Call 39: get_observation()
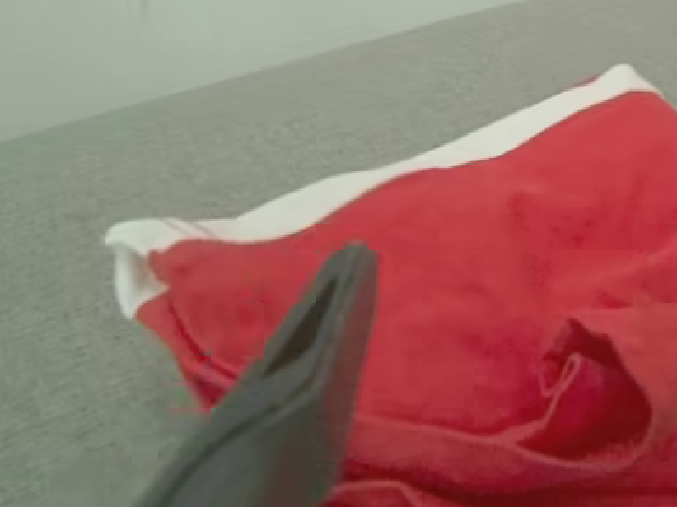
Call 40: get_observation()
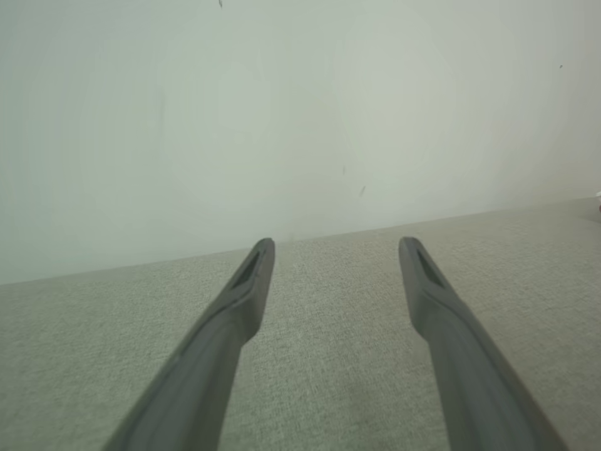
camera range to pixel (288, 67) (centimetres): 41.2
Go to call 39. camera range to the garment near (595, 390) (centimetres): 15.4
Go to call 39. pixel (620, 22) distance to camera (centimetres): 40.8
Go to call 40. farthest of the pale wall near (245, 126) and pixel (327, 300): pale wall near (245, 126)
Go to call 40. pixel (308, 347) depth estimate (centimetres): 16.9
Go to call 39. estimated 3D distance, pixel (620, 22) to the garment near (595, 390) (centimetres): 31.3
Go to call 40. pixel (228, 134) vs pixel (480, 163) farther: pixel (480, 163)
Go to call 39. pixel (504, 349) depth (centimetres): 17.6
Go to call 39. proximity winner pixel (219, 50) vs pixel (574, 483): pixel (574, 483)
